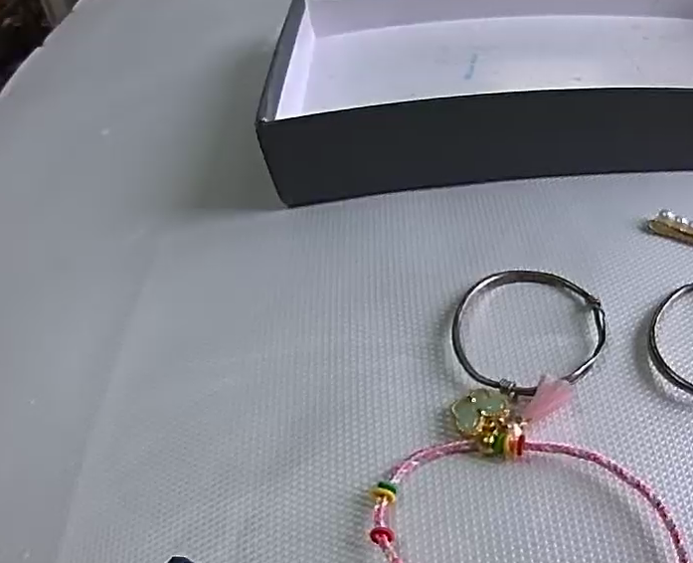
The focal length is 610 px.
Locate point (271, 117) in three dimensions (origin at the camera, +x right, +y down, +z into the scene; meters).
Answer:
(-0.030, -0.064, 0.234)

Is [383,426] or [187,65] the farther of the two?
[187,65]

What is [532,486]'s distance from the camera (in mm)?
150

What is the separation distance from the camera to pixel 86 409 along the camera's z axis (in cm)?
20.0

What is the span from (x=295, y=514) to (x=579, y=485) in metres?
0.08

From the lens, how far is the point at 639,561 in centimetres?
12.9

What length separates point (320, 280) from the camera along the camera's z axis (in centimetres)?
21.7

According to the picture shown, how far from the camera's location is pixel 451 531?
14.6 cm

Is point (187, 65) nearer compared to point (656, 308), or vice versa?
point (656, 308)

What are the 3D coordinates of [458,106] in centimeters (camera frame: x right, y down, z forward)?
(3.8, -6.3, 21.2)

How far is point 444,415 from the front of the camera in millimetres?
170

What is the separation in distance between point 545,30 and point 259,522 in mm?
305

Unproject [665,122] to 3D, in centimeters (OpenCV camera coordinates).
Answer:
(11.9, -6.6, 20.9)

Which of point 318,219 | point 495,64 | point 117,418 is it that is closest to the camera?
point 117,418

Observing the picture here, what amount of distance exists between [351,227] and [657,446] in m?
0.14

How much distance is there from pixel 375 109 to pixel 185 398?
0.12 meters

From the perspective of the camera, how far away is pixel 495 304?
195 mm

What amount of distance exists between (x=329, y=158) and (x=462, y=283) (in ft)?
0.23

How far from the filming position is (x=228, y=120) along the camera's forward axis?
0.31 metres

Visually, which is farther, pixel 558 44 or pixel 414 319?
pixel 558 44

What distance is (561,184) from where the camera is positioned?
23.2 centimetres

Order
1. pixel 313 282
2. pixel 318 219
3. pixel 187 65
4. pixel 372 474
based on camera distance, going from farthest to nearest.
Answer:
pixel 187 65 > pixel 318 219 > pixel 313 282 > pixel 372 474

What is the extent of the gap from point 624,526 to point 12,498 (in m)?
0.20
